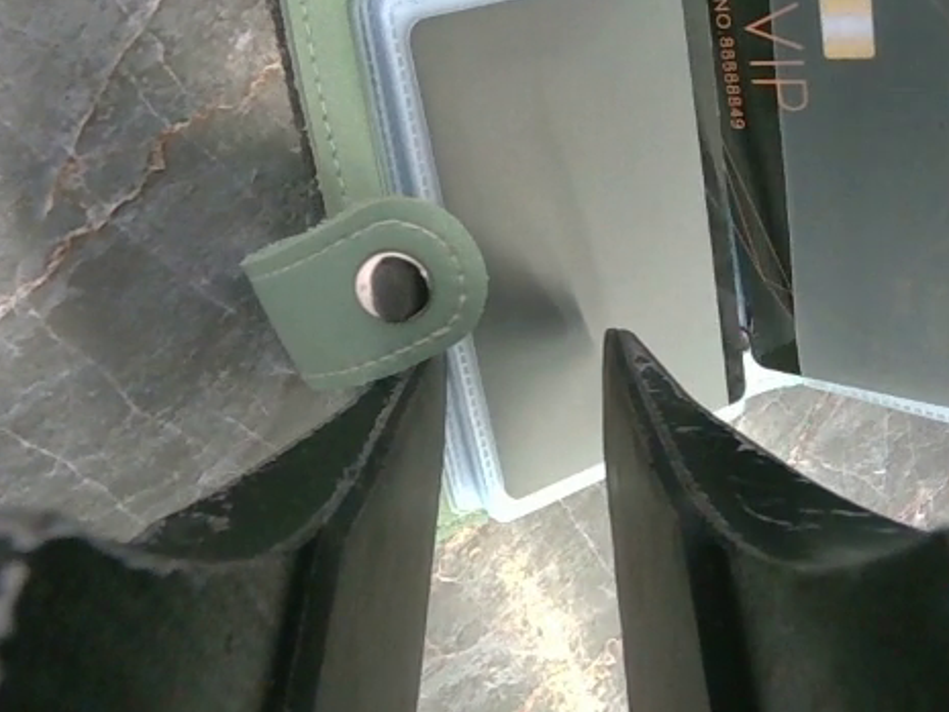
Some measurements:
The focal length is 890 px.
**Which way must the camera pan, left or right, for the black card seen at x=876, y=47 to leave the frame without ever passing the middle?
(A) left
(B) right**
(A) left

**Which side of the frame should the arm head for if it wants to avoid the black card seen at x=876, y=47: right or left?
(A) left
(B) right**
(A) left

